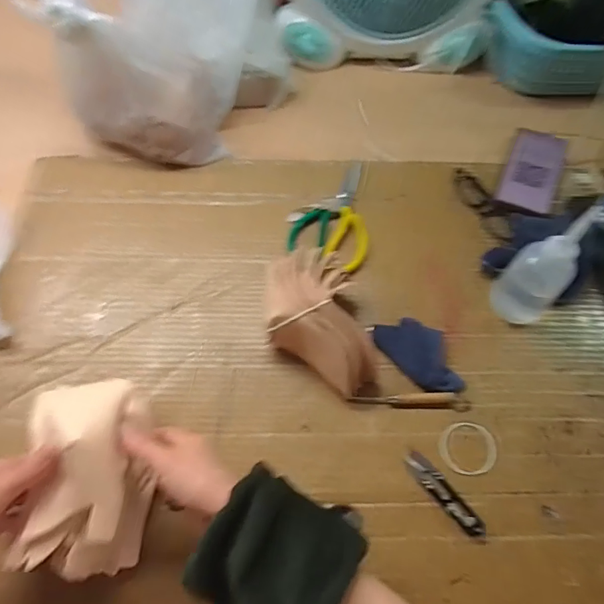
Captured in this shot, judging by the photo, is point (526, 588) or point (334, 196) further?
point (334, 196)

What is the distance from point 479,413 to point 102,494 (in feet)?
1.243

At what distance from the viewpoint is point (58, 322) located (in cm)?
54.1

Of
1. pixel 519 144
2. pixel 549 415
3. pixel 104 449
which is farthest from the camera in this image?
pixel 519 144

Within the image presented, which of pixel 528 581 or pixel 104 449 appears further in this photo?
pixel 528 581

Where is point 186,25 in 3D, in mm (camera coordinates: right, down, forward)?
(-166, -399, 675)

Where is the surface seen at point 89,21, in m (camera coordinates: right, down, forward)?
(-0.238, -0.314, 0.527)

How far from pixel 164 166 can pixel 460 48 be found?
1.671ft

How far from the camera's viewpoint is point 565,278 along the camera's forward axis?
0.487m

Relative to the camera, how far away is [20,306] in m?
0.550

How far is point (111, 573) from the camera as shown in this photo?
0.401m

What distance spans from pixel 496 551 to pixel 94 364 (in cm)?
46.4

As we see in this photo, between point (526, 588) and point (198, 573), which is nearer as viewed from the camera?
point (198, 573)

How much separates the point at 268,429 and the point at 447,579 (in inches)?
8.88

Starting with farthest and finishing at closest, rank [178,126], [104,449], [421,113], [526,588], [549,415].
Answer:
[421,113] → [178,126] → [549,415] → [526,588] → [104,449]

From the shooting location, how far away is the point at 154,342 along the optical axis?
535mm

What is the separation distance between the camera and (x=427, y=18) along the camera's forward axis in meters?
0.732

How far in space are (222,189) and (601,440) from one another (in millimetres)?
553

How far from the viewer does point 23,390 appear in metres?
0.505

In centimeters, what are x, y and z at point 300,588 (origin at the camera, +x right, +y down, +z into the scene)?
(-0.1, 19.3, 30.1)

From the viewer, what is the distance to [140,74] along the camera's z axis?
0.575 meters

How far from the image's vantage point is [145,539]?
41.8cm
